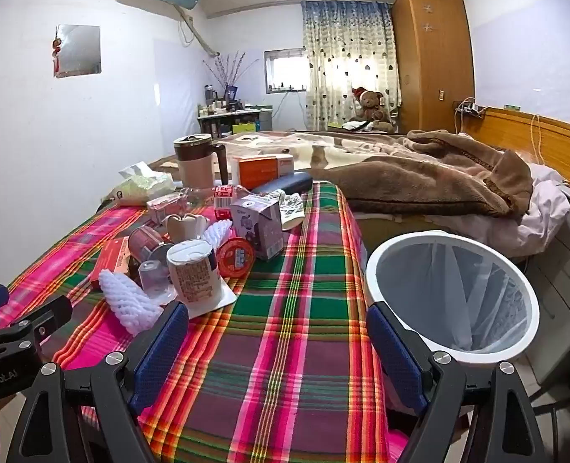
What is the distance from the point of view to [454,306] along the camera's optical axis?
0.343 metres

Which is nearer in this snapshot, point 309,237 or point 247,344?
point 247,344

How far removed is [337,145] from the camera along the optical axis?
4.746 feet

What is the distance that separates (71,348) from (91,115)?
167.9 centimetres

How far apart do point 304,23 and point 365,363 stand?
3118 mm

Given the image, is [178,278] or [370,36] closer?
[178,278]

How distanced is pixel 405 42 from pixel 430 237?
8.051 ft

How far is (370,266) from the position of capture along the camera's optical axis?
0.957 feet

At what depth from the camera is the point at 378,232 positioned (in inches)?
28.80

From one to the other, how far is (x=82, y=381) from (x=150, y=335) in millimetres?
33

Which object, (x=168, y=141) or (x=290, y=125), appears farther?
(x=290, y=125)

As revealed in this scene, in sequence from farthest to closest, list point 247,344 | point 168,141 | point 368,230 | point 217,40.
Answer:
point 217,40 → point 168,141 → point 368,230 → point 247,344

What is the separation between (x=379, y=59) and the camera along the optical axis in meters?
2.172

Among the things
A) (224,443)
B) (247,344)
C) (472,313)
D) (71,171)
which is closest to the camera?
(224,443)

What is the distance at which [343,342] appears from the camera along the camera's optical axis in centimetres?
20.2

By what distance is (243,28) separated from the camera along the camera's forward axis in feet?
7.541

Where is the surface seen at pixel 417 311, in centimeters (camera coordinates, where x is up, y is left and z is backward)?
(-12.5, -21.2, -35.5)

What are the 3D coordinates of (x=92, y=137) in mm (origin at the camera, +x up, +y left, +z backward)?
(623, 1232, -1229)

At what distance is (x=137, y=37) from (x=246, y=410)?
235.8cm

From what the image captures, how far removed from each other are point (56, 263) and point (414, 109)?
2.519 metres

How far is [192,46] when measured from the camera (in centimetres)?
210.0

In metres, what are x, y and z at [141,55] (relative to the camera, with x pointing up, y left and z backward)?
(1.432, 1.132, -1.458)

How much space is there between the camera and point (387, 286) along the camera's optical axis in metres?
0.329
